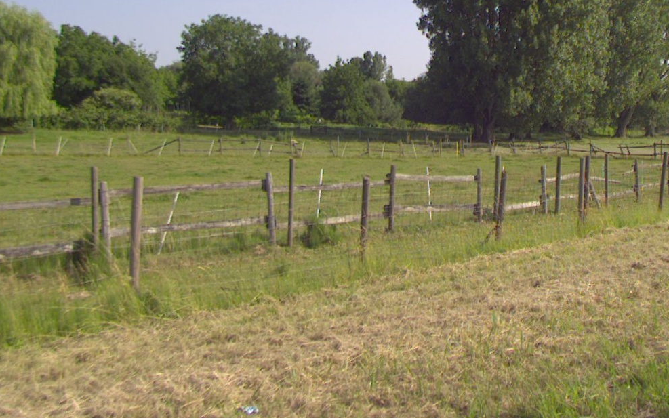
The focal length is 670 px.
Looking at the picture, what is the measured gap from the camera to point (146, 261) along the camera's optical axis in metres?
10.7

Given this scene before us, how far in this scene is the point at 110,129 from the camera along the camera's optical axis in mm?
75760

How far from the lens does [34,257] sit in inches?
383

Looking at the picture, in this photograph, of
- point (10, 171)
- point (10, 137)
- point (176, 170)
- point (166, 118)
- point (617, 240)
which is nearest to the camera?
point (617, 240)

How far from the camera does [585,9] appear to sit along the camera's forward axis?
73.3 meters

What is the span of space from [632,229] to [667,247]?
5.15 ft

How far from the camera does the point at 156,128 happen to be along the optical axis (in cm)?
7947

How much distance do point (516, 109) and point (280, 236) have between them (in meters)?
66.0

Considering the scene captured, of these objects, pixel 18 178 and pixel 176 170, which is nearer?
pixel 18 178

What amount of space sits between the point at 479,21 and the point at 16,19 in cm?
4718

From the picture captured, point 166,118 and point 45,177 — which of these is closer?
point 45,177

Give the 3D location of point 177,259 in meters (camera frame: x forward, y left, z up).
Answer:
(10.90, 2.42, -0.74)

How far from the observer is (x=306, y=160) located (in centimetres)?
4680

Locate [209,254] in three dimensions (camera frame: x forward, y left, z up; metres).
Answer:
(11.28, 2.00, -0.68)

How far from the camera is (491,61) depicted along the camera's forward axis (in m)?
74.2

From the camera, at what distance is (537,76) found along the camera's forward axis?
74910 mm

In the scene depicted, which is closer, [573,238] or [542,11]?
[573,238]

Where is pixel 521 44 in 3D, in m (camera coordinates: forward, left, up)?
(73.99, -21.43, 17.98)

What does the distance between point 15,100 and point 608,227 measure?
59.5m

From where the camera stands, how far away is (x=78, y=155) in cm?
4552

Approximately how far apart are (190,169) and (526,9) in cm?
4992

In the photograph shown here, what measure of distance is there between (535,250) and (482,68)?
2730 inches

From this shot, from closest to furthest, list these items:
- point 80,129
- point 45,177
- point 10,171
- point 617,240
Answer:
point 617,240 → point 45,177 → point 10,171 → point 80,129
